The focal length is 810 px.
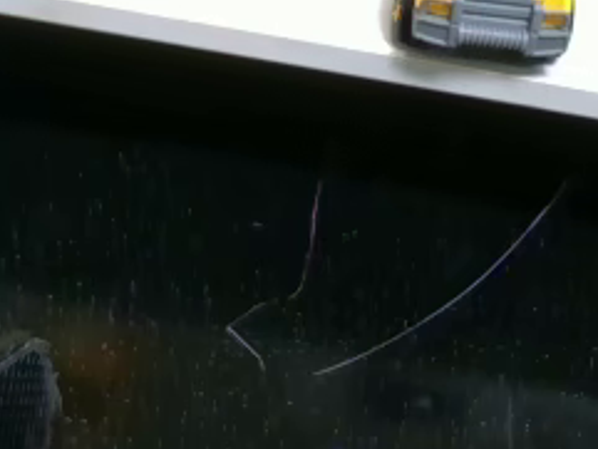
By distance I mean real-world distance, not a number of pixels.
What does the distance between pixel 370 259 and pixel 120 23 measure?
136mm

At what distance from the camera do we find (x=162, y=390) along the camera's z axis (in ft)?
0.931

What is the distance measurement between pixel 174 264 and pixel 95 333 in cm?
4.3

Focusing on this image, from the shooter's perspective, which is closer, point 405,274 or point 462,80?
point 462,80

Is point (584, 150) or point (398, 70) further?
point (584, 150)

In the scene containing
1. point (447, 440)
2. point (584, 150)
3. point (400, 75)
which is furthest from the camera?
point (584, 150)

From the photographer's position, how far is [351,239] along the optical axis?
34.6 centimetres

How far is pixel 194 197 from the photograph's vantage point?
36.3 centimetres

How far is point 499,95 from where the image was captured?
0.288 meters

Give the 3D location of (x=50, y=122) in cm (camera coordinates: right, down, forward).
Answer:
(-11.8, -5.0, 39.9)

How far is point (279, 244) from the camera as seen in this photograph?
341 mm

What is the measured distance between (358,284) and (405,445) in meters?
0.076

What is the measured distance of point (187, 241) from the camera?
34.0 centimetres

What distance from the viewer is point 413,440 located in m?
0.271

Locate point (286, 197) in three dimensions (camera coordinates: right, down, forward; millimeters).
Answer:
(-4, -13, 367)

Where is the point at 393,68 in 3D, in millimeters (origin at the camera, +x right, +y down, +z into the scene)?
(35, -58, 292)

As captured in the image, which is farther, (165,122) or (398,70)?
(165,122)

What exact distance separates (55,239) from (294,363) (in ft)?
0.374

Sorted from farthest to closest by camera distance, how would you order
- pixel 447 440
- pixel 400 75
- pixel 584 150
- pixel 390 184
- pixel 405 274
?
1. pixel 584 150
2. pixel 390 184
3. pixel 405 274
4. pixel 400 75
5. pixel 447 440

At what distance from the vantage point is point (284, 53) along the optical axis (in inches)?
11.79

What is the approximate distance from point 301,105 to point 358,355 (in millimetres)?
171

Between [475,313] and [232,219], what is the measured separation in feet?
0.364

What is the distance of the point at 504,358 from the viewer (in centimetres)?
29.9
